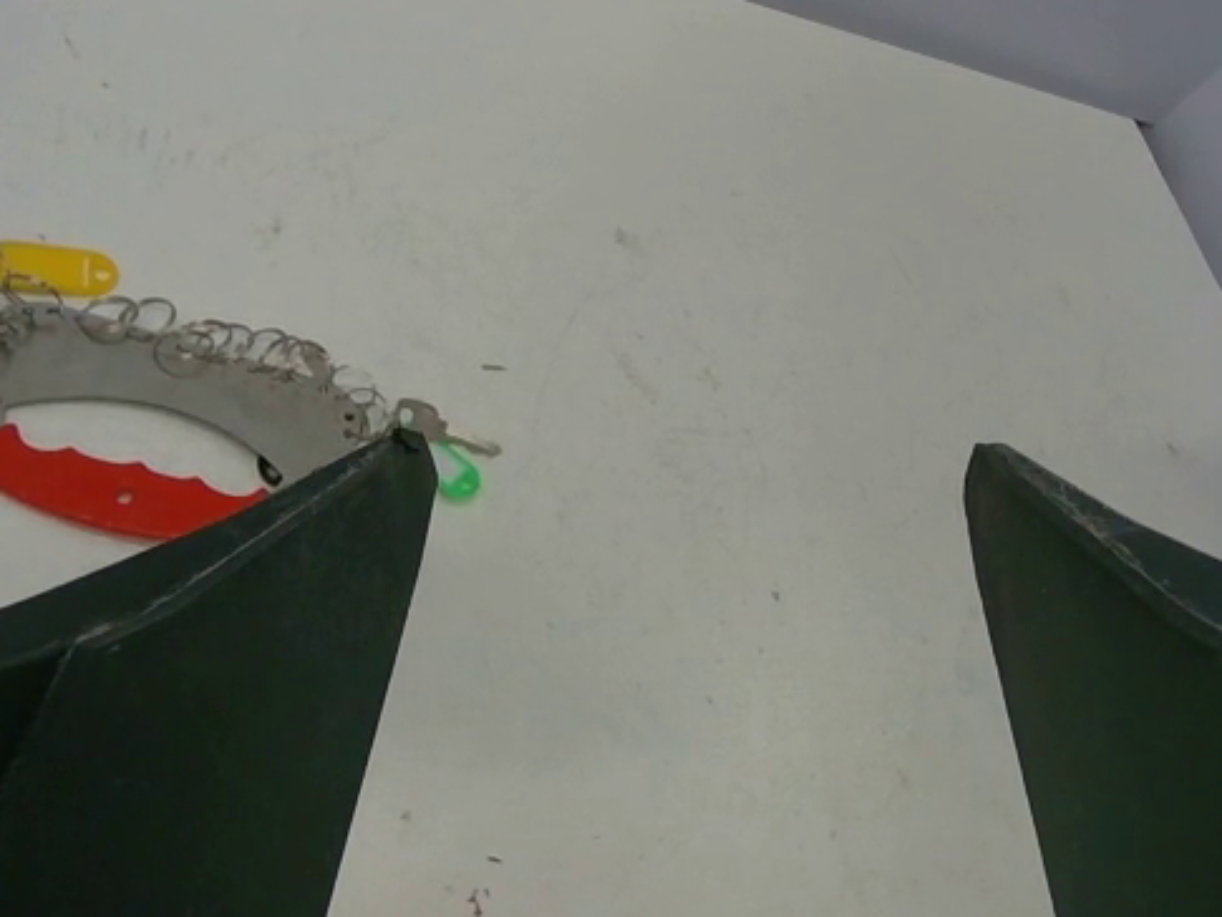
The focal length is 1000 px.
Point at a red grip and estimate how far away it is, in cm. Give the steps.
Pixel: (134, 500)
Endpoints: (97, 528), (113, 465)
Apparent span = sqrt((113 - 97)^2 + (528 - 465)^2) = 65 px
Real span ≈ 2.5 cm
Distance from the camera = focal length * real span / apparent span = 1000 * 2.5 / 65 = 38.5 cm
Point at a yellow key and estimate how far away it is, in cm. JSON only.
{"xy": [16, 265], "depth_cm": 40.8}
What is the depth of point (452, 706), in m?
0.407
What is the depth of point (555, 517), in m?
0.473
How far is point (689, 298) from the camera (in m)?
0.587
